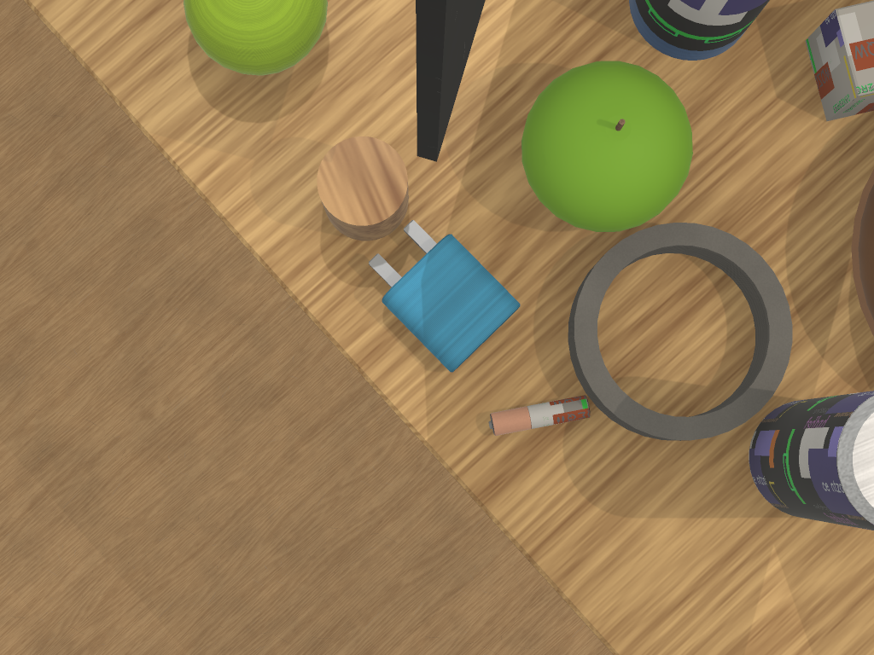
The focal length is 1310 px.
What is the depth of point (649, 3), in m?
0.578
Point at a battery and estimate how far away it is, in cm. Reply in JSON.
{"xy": [539, 415], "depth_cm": 58.5}
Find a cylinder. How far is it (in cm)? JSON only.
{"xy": [364, 188], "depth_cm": 56.3}
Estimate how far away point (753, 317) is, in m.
0.601
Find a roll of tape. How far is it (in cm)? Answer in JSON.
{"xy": [760, 302], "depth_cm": 58.3}
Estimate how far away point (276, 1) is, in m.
0.555
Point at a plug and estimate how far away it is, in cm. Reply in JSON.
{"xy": [445, 298], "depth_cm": 57.7}
